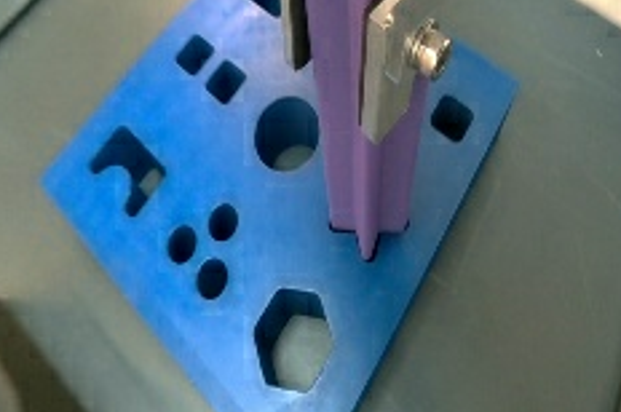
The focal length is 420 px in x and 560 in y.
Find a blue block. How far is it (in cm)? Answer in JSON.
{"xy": [183, 137], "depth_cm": 27.9}
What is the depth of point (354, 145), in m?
0.17
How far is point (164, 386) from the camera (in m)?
0.27
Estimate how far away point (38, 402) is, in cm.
22.4
